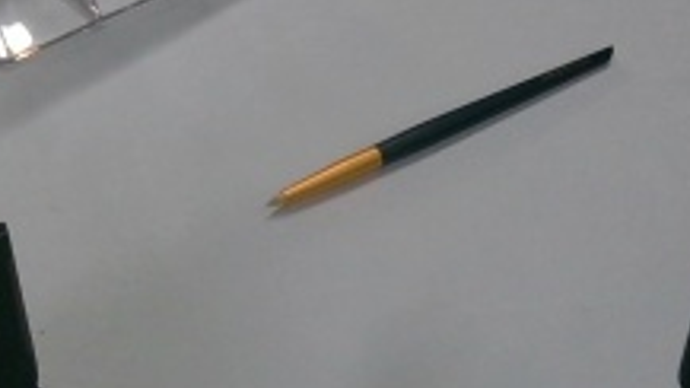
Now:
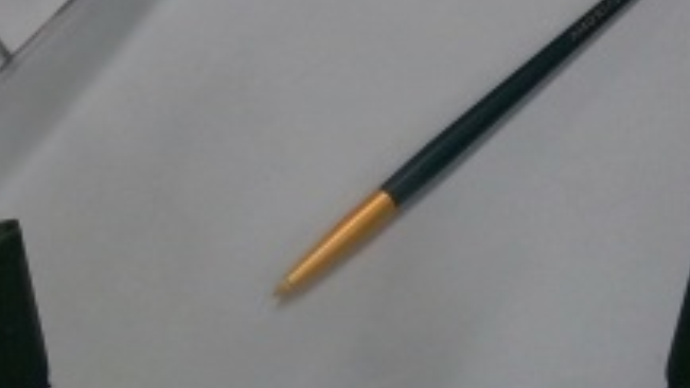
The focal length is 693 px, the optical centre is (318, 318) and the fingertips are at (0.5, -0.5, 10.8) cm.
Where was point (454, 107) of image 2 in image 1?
[443, 111]
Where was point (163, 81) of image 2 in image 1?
[214, 56]
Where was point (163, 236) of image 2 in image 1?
[187, 154]
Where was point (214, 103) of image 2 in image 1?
[251, 76]
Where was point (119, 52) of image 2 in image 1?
[184, 33]
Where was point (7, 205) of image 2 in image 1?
[63, 116]
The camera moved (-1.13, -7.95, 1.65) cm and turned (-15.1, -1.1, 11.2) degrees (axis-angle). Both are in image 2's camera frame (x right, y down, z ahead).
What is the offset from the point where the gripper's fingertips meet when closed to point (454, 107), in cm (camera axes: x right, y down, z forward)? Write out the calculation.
In image 1: (443, 111)
Lens distortion: small
Corrected for the turn = (443, 111) rotated by (15.1, 1.1, -11.2) degrees = (406, -137)
Shift in y = -137 − 107 = -244 px
Pixels from centre = -137 − 318 = -455 px
Depth = (focal length × move down − pixels from centre × move ahead) ÷ shift = (693 × (-7.95) − (-455) × 1.65) ÷ (-244) = (-5509.35 − (-750.75)) ÷ (-244) = -4758.6 ÷ (-244) = 19.5 cm
Right of the camera = (x − centre x) × depth ÷ focal length = (454 − 318) × 19.5 ÷ 693 = 3.8 cm
Down from the camera = (y − centre y) × depth ÷ focal length = (107 − 318) × 19.5 ÷ 693 = -5.9 cm
From the fingertips = (right, down, depth) − fingertips = (3.8, -5.9, 19.5) − (0.5, -0.5, 10.8) = (3.3, -5.4, 8.7) cm
Between the fingers? no
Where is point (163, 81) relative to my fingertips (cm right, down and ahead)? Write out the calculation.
In image 1: (214, 56)
Lens distortion: small
Corrected for the turn = (214, 56) rotated by (15.1, 1.1, -11.2) degrees = (138, -149)
Shift in y = -149 − 81 = -230 px
Pixels from centre = -149 − 318 = -467 px
Depth = (focal length × move down − pixels from centre × move ahead) ÷ shift = (693 × (-7.95) − (-467) × 1.65) ÷ (-230) = (-5509.35 − (-770.55)) ÷ (-230) = -4738.8 ÷ (-230) = 20.6 cm
Right of the camera = (x − centre x) × depth ÷ focal length = (163 − 318) × 20.6 ÷ 693 = -4.6 cm
Down from the camera = (y − centre y) × depth ÷ focal length = (81 − 318) × 20.6 ÷ 693 = -7.0 cm
From the fingertips = (right, down, depth) − fingertips = (-4.6, -7.0, 20.6) − (0.5, -0.5, 10.8) = (-5.1, -6.5, 9.8) cm
Between the fingers? no
